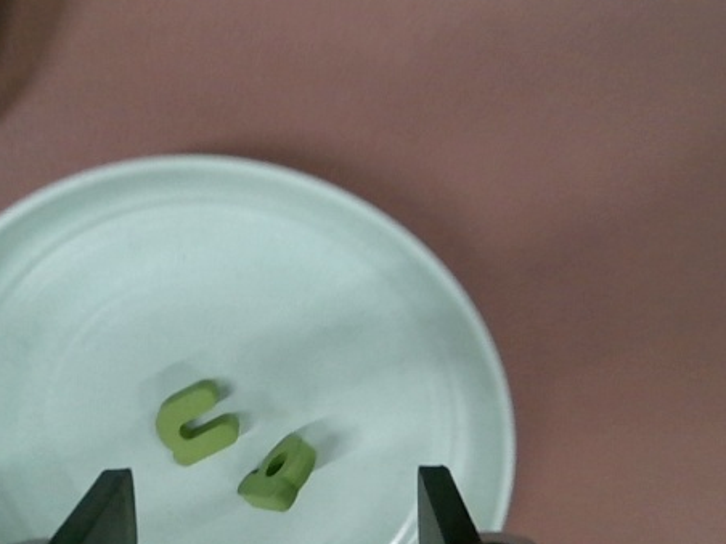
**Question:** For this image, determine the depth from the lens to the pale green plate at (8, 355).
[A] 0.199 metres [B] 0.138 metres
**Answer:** [A] 0.199 metres

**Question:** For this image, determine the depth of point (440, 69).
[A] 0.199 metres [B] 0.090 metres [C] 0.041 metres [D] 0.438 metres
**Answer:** [A] 0.199 metres

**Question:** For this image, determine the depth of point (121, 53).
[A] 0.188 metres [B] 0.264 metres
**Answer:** [A] 0.188 metres

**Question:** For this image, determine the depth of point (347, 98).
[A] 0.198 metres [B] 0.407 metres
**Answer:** [A] 0.198 metres

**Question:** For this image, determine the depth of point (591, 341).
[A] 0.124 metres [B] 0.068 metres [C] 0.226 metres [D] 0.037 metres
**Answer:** [C] 0.226 metres

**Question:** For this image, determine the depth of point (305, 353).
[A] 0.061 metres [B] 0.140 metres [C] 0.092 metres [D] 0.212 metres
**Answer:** [D] 0.212 metres

